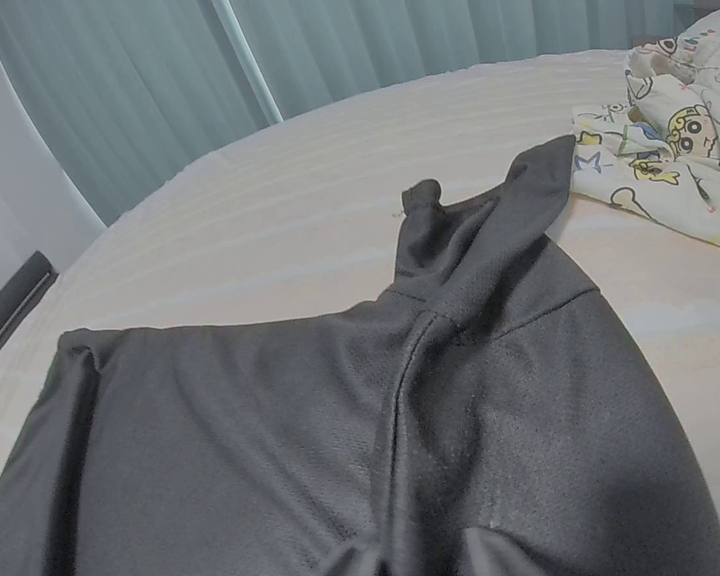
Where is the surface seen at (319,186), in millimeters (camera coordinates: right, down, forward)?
(-44, -107, 361)

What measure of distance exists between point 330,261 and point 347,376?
10.8 centimetres

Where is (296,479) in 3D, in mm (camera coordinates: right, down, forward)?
(-24, 64, 103)

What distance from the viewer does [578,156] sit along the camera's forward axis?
0.19 m

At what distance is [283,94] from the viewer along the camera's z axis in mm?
1398

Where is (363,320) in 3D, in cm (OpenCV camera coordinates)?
(0.1, 1.4, 15.0)

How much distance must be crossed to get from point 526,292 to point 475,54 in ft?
4.49

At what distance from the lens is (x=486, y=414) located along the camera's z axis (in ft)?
0.31

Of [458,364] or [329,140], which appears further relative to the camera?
[329,140]

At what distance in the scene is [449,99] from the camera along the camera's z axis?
534 mm

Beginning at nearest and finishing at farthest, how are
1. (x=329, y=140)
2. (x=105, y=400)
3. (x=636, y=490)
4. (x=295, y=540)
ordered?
(x=636, y=490)
(x=295, y=540)
(x=105, y=400)
(x=329, y=140)

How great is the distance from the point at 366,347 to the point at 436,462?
6.1 centimetres

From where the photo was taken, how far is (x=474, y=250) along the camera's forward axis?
0.15m

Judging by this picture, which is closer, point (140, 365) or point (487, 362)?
point (487, 362)

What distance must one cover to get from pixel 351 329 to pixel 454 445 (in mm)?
73

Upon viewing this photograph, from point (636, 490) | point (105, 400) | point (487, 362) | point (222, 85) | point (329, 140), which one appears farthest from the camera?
point (222, 85)

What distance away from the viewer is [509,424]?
3.54 inches

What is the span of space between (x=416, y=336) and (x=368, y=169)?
0.892ft

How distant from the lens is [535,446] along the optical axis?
81 millimetres

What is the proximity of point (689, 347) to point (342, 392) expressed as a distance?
13.6 centimetres

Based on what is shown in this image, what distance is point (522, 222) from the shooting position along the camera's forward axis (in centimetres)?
15.2

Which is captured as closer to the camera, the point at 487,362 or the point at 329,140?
the point at 487,362

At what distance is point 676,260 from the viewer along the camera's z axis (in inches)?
4.70
